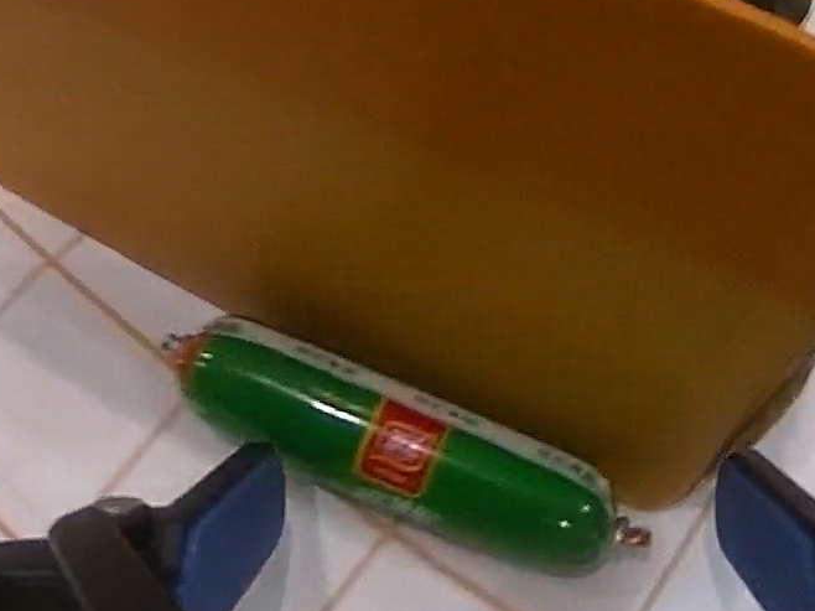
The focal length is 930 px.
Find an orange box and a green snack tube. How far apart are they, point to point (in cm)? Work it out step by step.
Orange box: pixel (534, 176), depth: about 10.8 cm
Green snack tube: pixel (377, 439), depth: about 15.2 cm
Offset in the image plane: about 4.7 cm
Depth offset = 15.2 - 10.8 = 4.4 cm
Total distance = sqrt(offset in the image plane^2 + depth offset^2) = sqrt(4.7^2 + 4.4^2) = 6.4 cm
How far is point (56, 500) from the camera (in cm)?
15.7
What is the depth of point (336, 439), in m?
0.152
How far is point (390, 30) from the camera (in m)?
0.099
